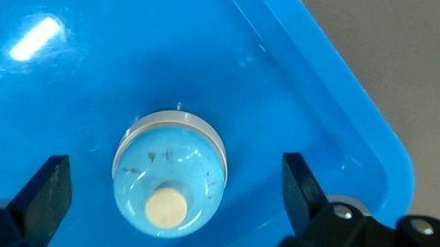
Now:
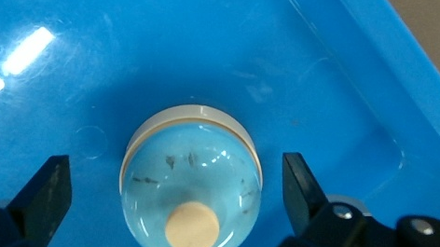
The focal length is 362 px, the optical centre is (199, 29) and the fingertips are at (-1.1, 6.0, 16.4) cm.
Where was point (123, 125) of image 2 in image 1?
[117, 125]
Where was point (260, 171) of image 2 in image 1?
[226, 165]
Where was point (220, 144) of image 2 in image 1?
[191, 143]
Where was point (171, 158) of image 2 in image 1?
[152, 153]
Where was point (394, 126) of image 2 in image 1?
[336, 132]
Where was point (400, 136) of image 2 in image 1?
[341, 141]
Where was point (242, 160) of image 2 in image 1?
[209, 157]
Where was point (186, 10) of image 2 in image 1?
[168, 32]
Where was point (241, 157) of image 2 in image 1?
[208, 154]
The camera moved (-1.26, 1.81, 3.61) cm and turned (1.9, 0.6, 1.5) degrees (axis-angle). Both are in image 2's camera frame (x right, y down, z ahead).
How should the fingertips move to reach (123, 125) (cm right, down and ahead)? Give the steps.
Match in image 1: (117, 125)
Lens distortion: small, but the shift is too small to rely on once the turn is undone
Depth ~ 16.9 cm
Right of the camera = (x - centre x) * depth / focal length = (123 - 199) * 16.9 / 362 = -3.5 cm
Down from the camera = (y - centre y) * depth / focal length = (125 - 29) * 16.9 / 362 = 4.5 cm
Offset = (right, down, depth) - fingertips = (-3.5, 4.5, 16.9) - (-1.1, 6.0, 16.4) = (-2.4, -1.5, 0.5) cm
If I closed now, would that point be between the fingertips? maybe
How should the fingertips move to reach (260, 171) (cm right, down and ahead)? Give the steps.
Match in image 1: (226, 165)
Lens distortion: small
With the camera's turn undone = (226, 165) rotated by (-1.9, -0.6, -1.5) degrees = (226, 178)
Disparity in x = 226 - 260 = -34 px
Pixels from centre = 226 - 199 = 27 px
Depth = (focal length * move right - pixels from centre * move ahead) / disparity = (362 * (-1.26) - 27 * 3.61) / (-34) = (-456.12 - 97.47) / (-34) = -553.59 / (-34) = 16.3 cm
Right of the camera = (x - centre x) * depth / focal length = (260 - 199) * 16.3 / 362 = 2.7 cm
Down from the camera = (y - centre y) * depth / focal length = (171 - 29) * 16.3 / 362 = 6.4 cm
Offset = (right, down, depth) - fingertips = (2.7, 6.4, 16.3) - (-1.1, 6.0, 16.4) = (3.8, 0.4, -0.1) cm
If I closed now, would that point be between the fingertips? maybe
